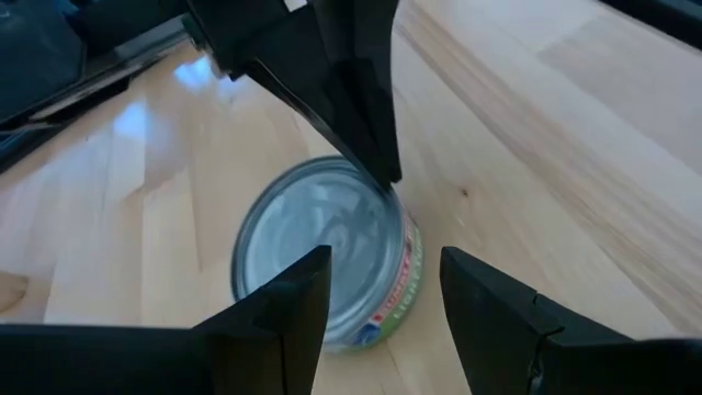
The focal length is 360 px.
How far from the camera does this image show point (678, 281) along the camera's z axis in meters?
0.122

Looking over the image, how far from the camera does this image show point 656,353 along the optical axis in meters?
0.036

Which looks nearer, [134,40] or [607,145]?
[134,40]

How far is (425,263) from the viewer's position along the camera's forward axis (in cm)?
16.2

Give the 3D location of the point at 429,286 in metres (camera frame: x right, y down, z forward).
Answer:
(0.033, 0.038, 0.156)

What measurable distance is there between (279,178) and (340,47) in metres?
0.072

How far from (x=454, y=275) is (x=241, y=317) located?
53 mm

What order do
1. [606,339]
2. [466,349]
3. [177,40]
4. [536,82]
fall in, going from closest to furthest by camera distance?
1. [606,339]
2. [466,349]
3. [177,40]
4. [536,82]

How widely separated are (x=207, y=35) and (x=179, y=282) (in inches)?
6.83

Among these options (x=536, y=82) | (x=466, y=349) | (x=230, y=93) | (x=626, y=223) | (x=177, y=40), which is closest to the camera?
(x=466, y=349)

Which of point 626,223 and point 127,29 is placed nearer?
point 127,29

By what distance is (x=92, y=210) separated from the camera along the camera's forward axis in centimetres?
30.4

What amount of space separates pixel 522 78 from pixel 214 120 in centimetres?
23.0

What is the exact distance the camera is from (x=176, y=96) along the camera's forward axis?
34.2cm

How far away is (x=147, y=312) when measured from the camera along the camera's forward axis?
0.221m

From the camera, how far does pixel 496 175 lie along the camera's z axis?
0.553ft

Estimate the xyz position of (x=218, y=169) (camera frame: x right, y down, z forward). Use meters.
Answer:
(-0.099, -0.023, 0.259)

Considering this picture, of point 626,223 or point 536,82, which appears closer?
point 626,223

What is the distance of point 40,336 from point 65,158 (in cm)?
44.5

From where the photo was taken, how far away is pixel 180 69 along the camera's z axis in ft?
1.196

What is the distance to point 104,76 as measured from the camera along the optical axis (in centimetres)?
10.0

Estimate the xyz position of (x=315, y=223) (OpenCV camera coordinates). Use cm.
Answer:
(-1.7, 1.0, 15.5)

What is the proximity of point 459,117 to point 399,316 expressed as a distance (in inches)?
4.35
